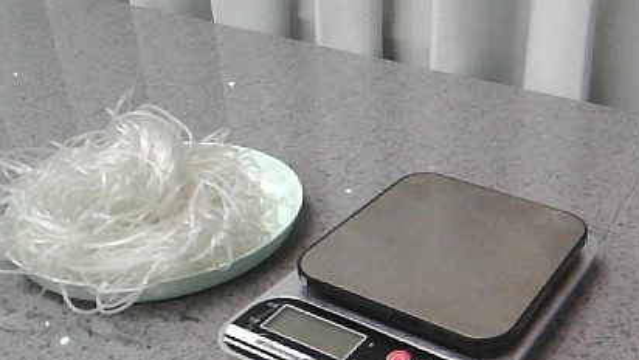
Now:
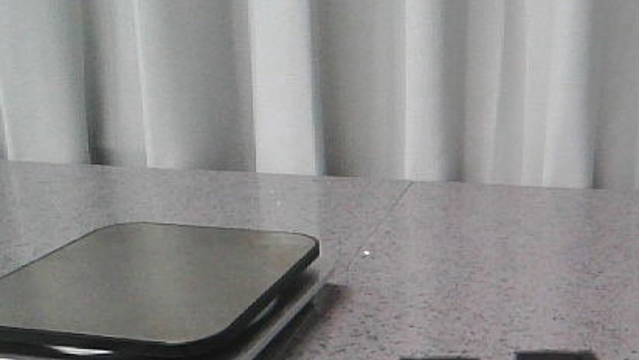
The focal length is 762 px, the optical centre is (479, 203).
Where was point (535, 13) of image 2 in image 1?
out of view
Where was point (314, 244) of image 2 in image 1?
[583, 229]
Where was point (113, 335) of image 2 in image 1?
[425, 319]
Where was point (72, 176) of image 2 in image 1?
[366, 73]
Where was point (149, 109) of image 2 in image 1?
[434, 12]
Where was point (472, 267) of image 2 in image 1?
out of view
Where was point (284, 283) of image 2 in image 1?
[558, 274]
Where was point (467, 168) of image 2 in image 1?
out of view
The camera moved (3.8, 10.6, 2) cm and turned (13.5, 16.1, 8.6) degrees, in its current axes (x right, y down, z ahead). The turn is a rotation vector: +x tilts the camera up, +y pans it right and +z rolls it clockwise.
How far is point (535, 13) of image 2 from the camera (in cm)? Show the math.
Match in image 1: out of view, so can't triangulate
Depth ~ 71.1 cm
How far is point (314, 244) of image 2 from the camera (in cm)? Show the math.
Match in image 1: (583, 229)
Lens distortion: small
Corrected for the turn = (583, 229) rotated by (-13.5, -16.1, -8.6) degrees = (384, 414)
Disparity in y = 414 - 244 = 170 px
Pixels from centre = 414 - 203 = 211 px
Depth = (focal length * move down - pixels from centre * move ahead) / disparity = (762 * 10.6 - 211 * 2) / 170 = (8077.2 - 422) / 170 = 7655.2 / 170 = 45.0 cm
